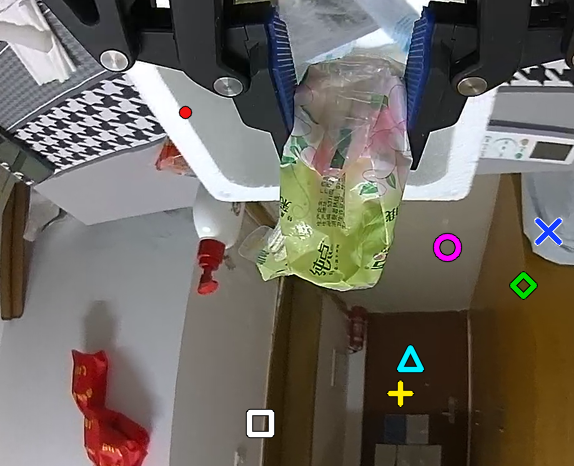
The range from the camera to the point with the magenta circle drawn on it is 2.3 meters.
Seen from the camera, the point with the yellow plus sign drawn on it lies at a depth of 3.4 meters.
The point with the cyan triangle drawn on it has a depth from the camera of 3.5 meters.
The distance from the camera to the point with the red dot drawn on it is 0.2 meters.
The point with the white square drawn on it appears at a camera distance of 1.9 meters.
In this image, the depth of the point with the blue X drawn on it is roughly 1.0 meters.
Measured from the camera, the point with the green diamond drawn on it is 1.2 meters away.
